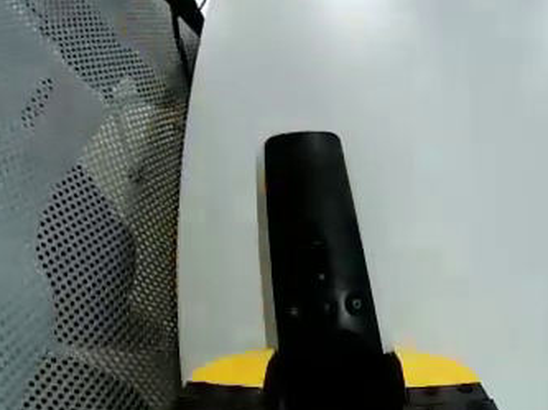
Seen from the camera, the spot at (522, 63) lies at a depth of seven inches.
From the camera's viewpoint, the farther of the remote control at (313, 254) and the spot at (214, 377) is the remote control at (313, 254).
Along the camera's viewing axis, the spot at (176, 81) is nine inches out.
The vector from the remote control at (313, 254) to the spot at (175, 137) has a length of five inches.
The depth of the spot at (234, 43) is nine inches.
In this image, the depth of the spot at (435, 177) is roughly six inches.
The range from the camera to the spot at (221, 265) is six inches.
